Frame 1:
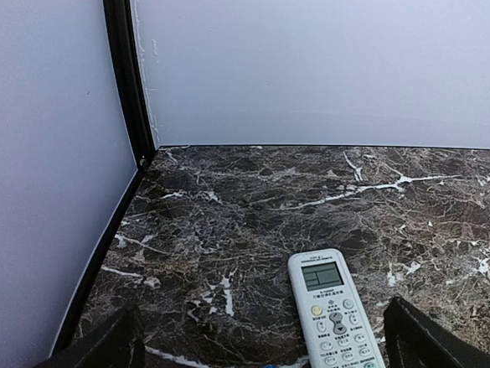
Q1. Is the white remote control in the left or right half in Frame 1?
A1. right

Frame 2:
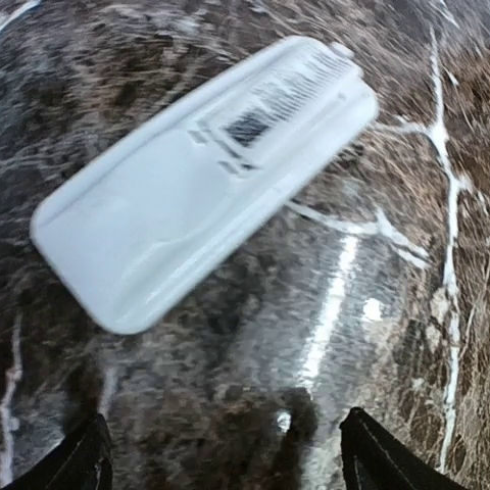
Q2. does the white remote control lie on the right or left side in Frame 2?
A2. left

